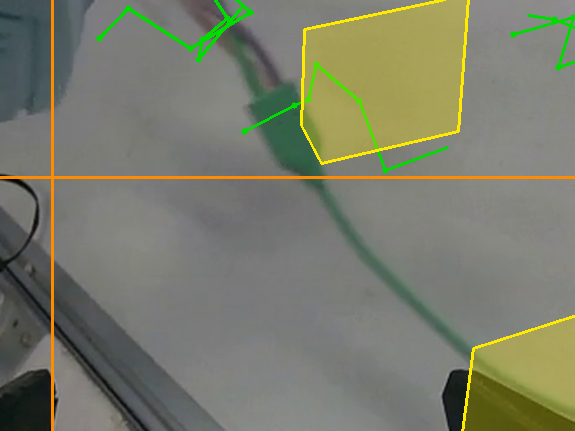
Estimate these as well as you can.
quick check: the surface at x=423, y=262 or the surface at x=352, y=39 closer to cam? the surface at x=423, y=262
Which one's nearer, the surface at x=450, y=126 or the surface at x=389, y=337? the surface at x=389, y=337
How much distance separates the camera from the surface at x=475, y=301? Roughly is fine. roughly 35 centimeters
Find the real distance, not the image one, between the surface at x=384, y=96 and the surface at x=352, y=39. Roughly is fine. roughly 7 centimeters
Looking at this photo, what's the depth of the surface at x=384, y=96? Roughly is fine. roughly 46 centimeters
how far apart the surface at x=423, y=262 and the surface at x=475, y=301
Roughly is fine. roughly 4 centimeters
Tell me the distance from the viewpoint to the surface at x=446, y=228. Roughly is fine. roughly 38 centimeters
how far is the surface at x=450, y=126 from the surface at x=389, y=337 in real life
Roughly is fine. roughly 14 centimeters
